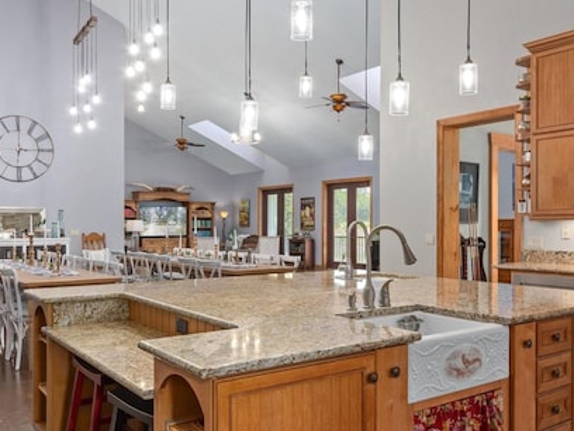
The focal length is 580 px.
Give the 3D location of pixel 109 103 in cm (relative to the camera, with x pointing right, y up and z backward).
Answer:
(-319, 200, -1048)

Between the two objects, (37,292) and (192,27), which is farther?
(192,27)

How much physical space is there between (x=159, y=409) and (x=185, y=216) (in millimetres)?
14258

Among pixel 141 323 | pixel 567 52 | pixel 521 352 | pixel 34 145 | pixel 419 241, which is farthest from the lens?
pixel 34 145

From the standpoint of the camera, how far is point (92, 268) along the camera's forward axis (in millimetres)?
7583

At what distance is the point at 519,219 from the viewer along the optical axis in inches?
207

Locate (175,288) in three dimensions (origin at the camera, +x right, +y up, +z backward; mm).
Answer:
(-629, -409, -3254)

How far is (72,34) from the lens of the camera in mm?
10286

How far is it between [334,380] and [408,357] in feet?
1.09

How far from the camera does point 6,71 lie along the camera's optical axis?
969 centimetres

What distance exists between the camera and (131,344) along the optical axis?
2.60 metres

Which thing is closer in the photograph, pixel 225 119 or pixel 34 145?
pixel 34 145

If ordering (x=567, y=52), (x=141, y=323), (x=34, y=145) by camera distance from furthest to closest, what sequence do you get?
(x=34, y=145)
(x=567, y=52)
(x=141, y=323)

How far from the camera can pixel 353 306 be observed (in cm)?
241

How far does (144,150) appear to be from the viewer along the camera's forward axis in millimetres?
15507

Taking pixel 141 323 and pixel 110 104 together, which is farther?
pixel 110 104

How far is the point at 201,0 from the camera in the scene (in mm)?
9048

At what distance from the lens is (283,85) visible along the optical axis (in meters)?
10.5

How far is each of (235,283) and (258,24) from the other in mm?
6412

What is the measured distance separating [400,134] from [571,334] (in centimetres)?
402

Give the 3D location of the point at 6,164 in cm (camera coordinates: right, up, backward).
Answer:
(-466, 85, -968)

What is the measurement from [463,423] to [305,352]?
820 mm

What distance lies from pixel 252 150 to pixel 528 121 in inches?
427
